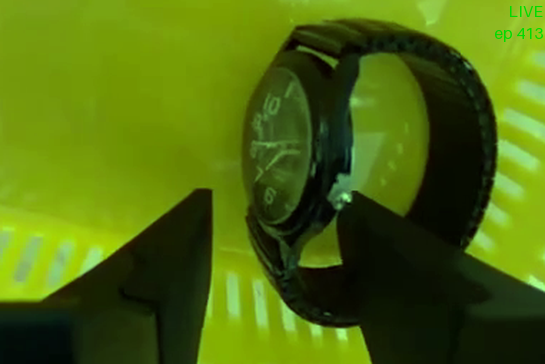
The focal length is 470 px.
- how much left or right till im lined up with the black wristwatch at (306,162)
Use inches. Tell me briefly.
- Approximately 0.1 inches right.
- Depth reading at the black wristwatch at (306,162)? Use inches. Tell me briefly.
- Estimated at 3.3 inches.
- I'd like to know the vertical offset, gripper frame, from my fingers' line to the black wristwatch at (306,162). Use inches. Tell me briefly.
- I'd say 0.8 inches up.
